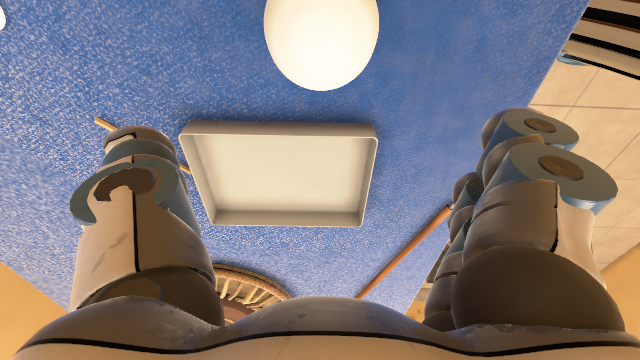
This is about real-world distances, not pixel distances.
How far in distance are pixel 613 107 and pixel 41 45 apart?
196.8cm

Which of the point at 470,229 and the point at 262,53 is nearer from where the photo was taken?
the point at 470,229

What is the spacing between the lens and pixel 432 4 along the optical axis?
1.218ft

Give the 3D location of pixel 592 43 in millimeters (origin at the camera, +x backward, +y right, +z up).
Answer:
(-540, 546, 274)

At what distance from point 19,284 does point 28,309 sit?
0.441ft

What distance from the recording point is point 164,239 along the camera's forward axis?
6.3 cm

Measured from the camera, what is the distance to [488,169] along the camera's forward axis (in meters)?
0.084

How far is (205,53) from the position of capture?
414 mm

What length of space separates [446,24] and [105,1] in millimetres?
477

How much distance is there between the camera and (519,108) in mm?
97

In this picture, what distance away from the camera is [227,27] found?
0.390 m

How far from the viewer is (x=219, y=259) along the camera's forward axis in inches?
30.98

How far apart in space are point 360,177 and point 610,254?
8.576ft

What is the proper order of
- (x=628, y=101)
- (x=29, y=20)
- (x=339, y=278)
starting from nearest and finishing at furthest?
(x=29, y=20) → (x=339, y=278) → (x=628, y=101)

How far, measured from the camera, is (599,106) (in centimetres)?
124.1

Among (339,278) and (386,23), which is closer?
(386,23)

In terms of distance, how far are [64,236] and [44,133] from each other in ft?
1.162

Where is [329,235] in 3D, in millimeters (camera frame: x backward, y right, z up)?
(-711, 25, -147)

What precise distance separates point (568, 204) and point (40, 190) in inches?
34.41

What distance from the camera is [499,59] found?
0.419 meters

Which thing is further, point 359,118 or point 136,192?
point 359,118

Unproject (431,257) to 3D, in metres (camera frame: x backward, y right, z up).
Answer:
(-0.779, 0.322, -0.224)

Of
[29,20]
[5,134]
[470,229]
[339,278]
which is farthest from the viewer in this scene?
[339,278]
